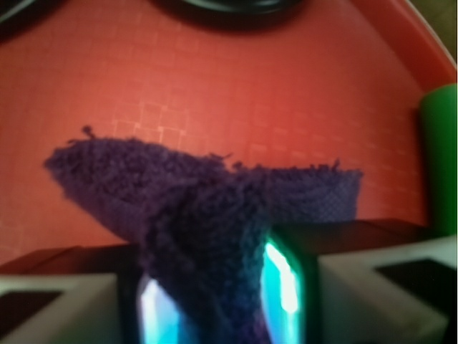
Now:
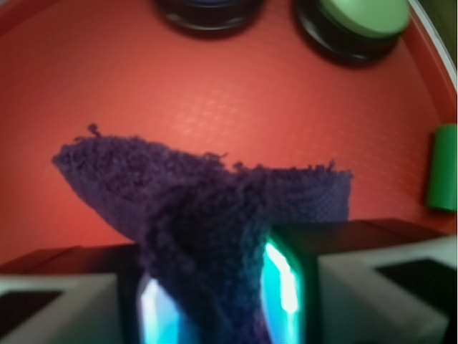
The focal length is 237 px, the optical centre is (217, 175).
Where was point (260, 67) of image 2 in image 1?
[75, 65]
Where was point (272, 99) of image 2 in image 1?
[105, 117]
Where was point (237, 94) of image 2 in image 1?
[36, 124]
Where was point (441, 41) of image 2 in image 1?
out of view
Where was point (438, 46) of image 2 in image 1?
out of view
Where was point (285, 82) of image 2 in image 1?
[127, 82]
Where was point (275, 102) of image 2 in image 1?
[112, 123]
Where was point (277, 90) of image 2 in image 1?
[113, 99]
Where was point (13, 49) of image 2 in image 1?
out of view
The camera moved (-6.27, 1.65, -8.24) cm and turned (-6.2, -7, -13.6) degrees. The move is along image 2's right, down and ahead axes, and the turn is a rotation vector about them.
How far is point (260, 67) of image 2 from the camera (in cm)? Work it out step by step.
Match in image 1: (75, 65)
Lens distortion: too large to triangulate
Depth ≈ 16.8 cm
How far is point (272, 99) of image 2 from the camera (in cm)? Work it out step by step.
Match in image 1: (105, 117)
Lens distortion: small
Corrected for the turn = (105, 117) rotated by (6.2, 7, 13.6) degrees = (154, 71)
Disparity in x = 154 - 272 = -118 px
Pixels from centre = 154 - 217 = -63 px
Depth = (focal length · move right - pixels from centre · move ahead) / disparity = (237 · (-6.27) - (-63) · (-8.24)) / (-118) = (-1485.99 - 519.12) / (-118) = -2005.11 / (-118) = 17.0 cm
